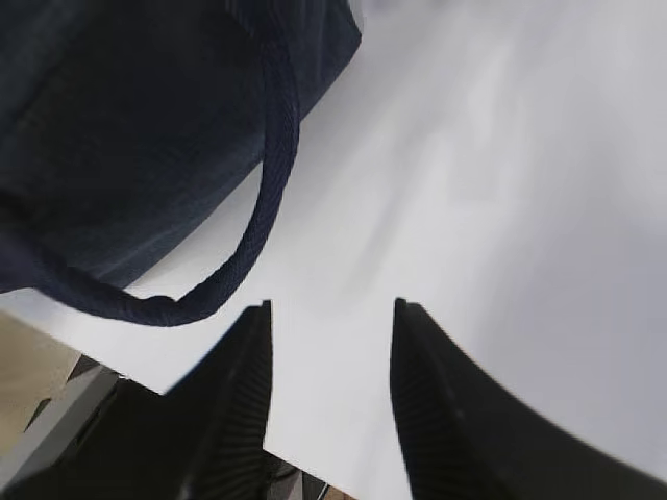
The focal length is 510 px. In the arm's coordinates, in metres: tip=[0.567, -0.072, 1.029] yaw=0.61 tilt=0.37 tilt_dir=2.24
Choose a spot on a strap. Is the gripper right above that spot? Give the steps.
Strap: at (28, 266)
Going straight down, the gripper lands at: (331, 248)
Error right in the image ≈ -0.101 m
Error up in the image ≈ 0.011 m (measured in the arm's xy plane; from this camera angle, the point appears below the landing spot)
Image right, in the arm's axes = (cos(yaw), sin(yaw)) = (cos(0.61), sin(0.61)) = (0.820, 0.573)
Image up, in the arm's axes = (-sin(yaw), cos(yaw)) = (-0.573, 0.820)
Move = error right × image right + error up × image up = -0.101 × (0.820, 0.573) + 0.011 × (-0.573, 0.820) = (-0.089, -0.049) m
New position = tip + move = (0.567, -0.072) + (-0.089, -0.049) = (0.478, -0.121) m
Distance to move = √((-0.089)² + (-0.049)²) = 0.102 m
Lined up (within 0.02 m)? 0.102 ≥ 0.02, so no
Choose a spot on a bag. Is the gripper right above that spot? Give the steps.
Bag: at (132, 138)
Going straight down, the gripper lands at: (331, 248)
Error right in the image ≈ -0.081 m
Error up in the image ≈ 0.058 m
Image right, in the arm's axes = (cos(yaw), sin(yaw)) = (cos(0.61), sin(0.61)) = (0.820, 0.573)
Image up, in the arm's axes = (-sin(yaw), cos(yaw)) = (-0.573, 0.820)
Move = error right × image right + error up × image up = -0.081 × (0.820, 0.573) + 0.058 × (-0.573, 0.820) = (-0.100, 0.001) m
New position = tip + move = (0.567, -0.072) + (-0.100, 0.001) = (0.467, -0.071) m
Distance to move = √((-0.100)² + 0.001²) = 0.100 m
Lined up (within 0.02 m)? 0.100 ≥ 0.02, so no
